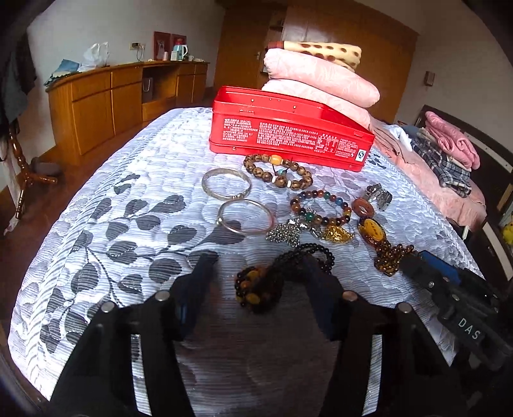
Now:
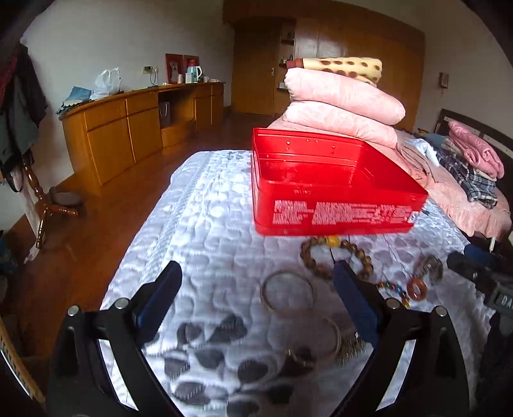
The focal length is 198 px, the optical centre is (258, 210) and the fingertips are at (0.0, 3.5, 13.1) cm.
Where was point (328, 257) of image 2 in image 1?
[270, 170]
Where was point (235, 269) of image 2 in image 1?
[186, 168]
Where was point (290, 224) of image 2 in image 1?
[238, 141]
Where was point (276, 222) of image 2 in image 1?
[226, 139]
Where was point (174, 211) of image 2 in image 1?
[145, 139]
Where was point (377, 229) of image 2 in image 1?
[323, 161]
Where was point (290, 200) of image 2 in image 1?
[236, 119]
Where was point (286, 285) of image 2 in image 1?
[226, 179]
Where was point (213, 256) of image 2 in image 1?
[170, 161]
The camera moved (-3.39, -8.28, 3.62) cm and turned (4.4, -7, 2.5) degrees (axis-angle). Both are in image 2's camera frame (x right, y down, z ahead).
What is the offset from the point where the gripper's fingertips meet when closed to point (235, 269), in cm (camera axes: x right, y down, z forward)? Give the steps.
Same point in image 1: (186, 168)
Lens distortion: small
Corrected for the turn = (186, 168) rotated by (-4.4, 7, -2.5) degrees = (212, 187)
Shift in y = 187 - 269 = -82 px
Pixels from centre = 187 - 210 = -23 px
Depth = (focal length × move down - pixels from centre × move ahead) / shift = (198 × (-8.28) - (-23) × 3.62) / (-82) = (-1639.44 - (-83.26)) / (-82) = -1556.18 / (-82) = 19.0 cm
Right of the camera ≈ -2.3 cm
Down from the camera ≈ 5.8 cm
From the fingertips = (right, down, depth) - fingertips = (-2.3, 5.8, 19.0) - (0.0, 3.5, 13.1) = (-2.3, 2.3, 5.9) cm
Would closing now pinch that exact spot? no
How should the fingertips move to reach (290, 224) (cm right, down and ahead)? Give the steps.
Same point in image 1: (238, 141)
Lens distortion: small
Corrected for the turn = (238, 141) rotated by (-4.4, 7, -2.5) degrees = (260, 158)
Shift in y = 158 - 224 = -66 px
Pixels from centre = 158 - 210 = -52 px
Depth = (focal length × move down - pixels from centre × move ahead) / shift = (198 × (-8.28) - (-52) × 3.62) / (-66) = (-1639.44 - (-188.24)) / (-66) = -1451.2 / (-66) = 22.0 cm
Right of the camera ≈ 3.7 cm
Down from the camera ≈ 1.5 cm
From the fingertips = (right, down, depth) - fingertips = (3.7, 1.5, 22.0) - (0.0, 3.5, 13.1) = (3.7, -2.0, 8.9) cm
Would closing now pinch that exact spot? no
